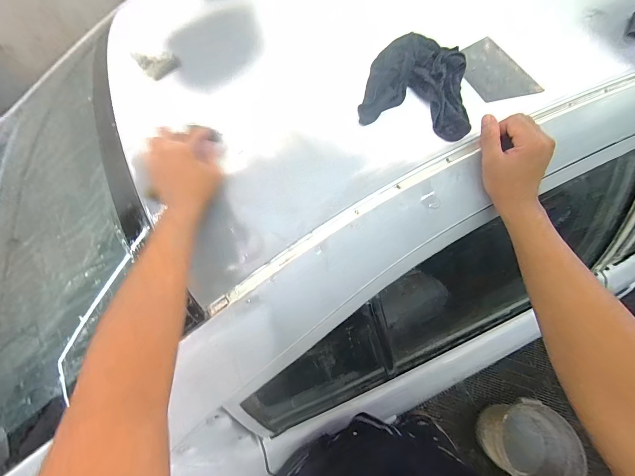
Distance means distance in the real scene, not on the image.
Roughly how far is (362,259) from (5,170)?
4.174 ft

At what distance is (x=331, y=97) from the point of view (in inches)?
17.97

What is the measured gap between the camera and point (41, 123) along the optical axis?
0.981m

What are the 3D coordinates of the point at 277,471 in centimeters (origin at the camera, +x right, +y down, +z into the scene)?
(-8.4, 48.4, 57.5)

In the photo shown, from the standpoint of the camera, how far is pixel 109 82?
618 mm

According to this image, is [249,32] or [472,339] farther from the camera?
[472,339]

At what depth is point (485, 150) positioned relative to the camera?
0.370 m

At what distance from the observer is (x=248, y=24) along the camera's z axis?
56.4 centimetres

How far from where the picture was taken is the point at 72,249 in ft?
1.678

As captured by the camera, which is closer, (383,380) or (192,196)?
(192,196)

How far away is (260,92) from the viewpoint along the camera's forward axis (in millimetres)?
489

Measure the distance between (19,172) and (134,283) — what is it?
113.8 centimetres

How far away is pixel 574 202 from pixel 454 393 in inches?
46.20

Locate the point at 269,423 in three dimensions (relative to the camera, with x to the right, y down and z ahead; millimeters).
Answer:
(-94, 364, 546)

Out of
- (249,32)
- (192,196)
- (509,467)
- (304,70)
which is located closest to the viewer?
(192,196)

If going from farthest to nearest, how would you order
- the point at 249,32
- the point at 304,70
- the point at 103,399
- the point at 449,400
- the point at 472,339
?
1. the point at 449,400
2. the point at 472,339
3. the point at 249,32
4. the point at 304,70
5. the point at 103,399

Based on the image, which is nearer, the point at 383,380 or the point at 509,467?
the point at 383,380

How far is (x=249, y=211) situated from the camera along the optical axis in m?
0.425

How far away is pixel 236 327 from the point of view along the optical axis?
400 millimetres

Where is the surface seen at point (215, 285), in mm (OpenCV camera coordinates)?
(-150, 69, 408)

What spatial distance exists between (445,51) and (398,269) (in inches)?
13.73

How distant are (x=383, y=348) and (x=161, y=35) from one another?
0.818 m

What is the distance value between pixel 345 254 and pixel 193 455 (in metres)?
0.482
